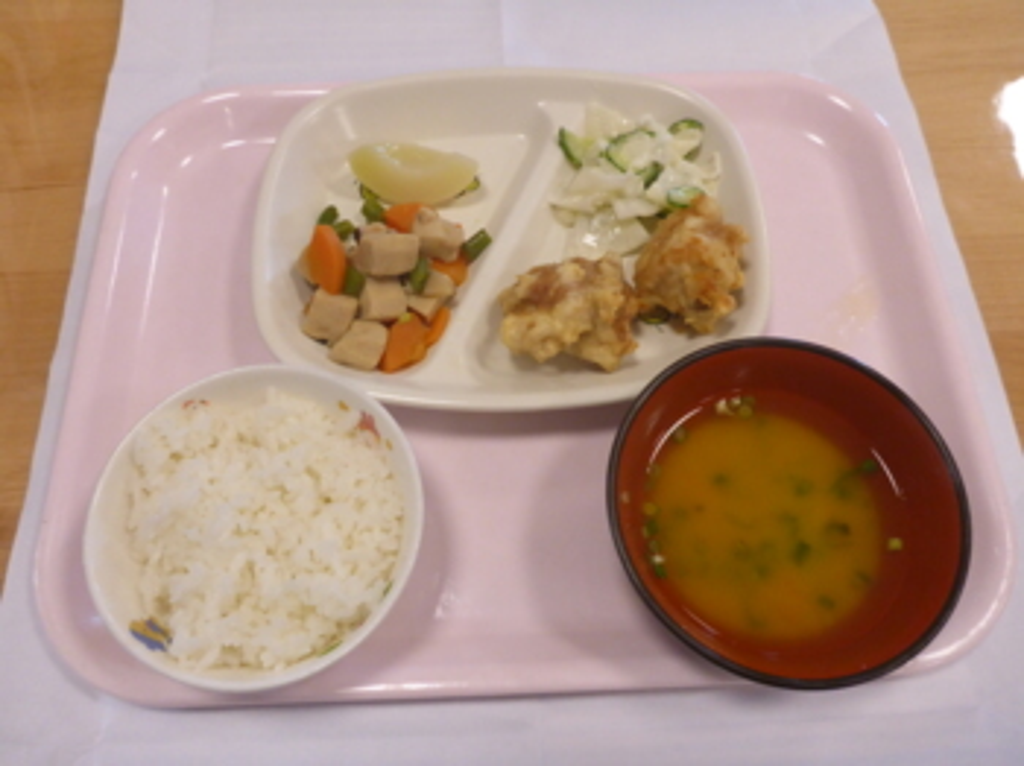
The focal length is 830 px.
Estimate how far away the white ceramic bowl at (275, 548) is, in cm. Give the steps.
Edge pixels: (85, 527), (422, 527)
Physical span ≈ 12.6 cm
Apparent span = 422 − 85 = 337 px
Depth = focal length × physical span / apparent span = 830 × 12.6 / 337 = 31.0 cm
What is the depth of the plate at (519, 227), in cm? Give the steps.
Edge pixels: (254, 240), (768, 240)
Physical span ≈ 24.0 cm
Apparent span = 768 − 254 = 514 px
Depth = focal length × physical span / apparent span = 830 × 24.0 / 514 = 38.8 cm
